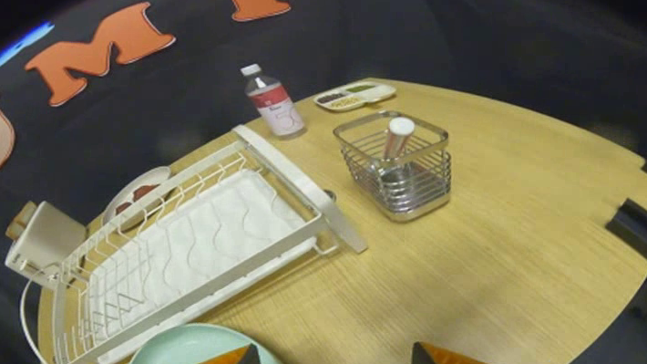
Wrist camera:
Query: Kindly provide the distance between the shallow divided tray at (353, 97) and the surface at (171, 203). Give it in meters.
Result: I get 0.438m.
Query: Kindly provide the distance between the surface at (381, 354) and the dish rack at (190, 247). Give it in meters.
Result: I get 0.288m.
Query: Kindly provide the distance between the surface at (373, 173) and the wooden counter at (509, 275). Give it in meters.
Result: I get 0.163m.
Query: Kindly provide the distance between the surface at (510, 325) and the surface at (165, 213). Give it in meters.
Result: I get 0.515m.
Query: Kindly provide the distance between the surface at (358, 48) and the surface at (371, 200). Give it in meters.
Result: I get 0.641m.
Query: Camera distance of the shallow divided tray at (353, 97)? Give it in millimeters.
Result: 628mm or so.
